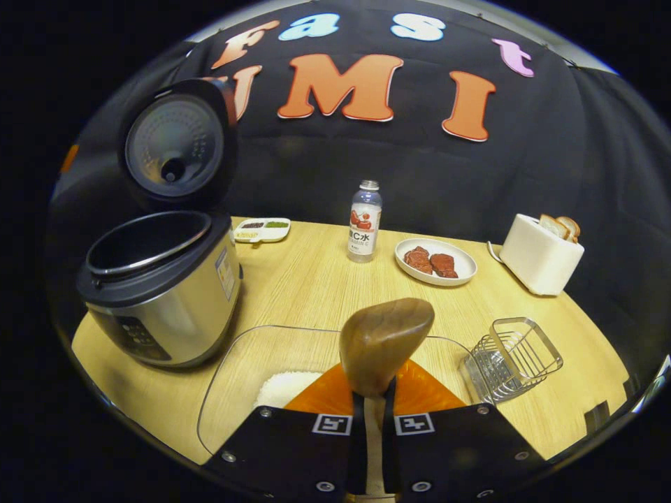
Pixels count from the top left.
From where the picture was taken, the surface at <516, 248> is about 44.8 centimeters away.
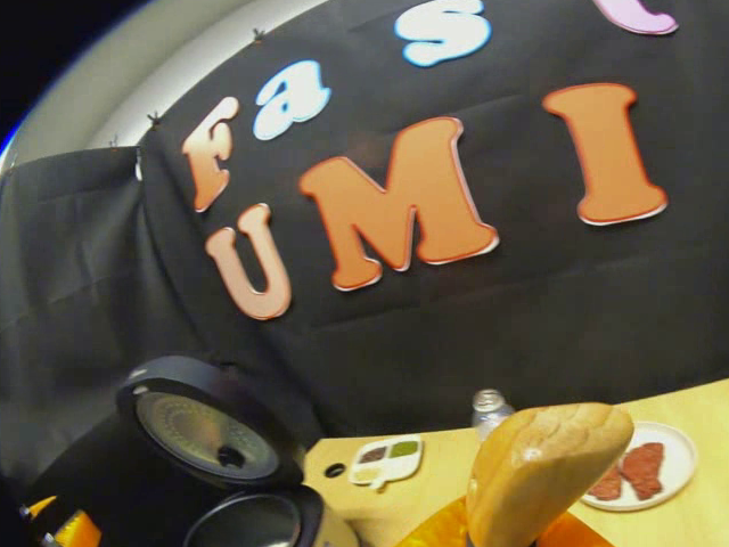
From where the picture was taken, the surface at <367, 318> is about 76.8 centimeters away.
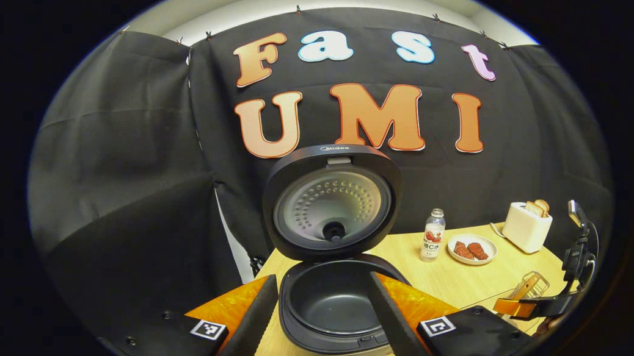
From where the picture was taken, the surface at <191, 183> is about 76.6 centimeters away.
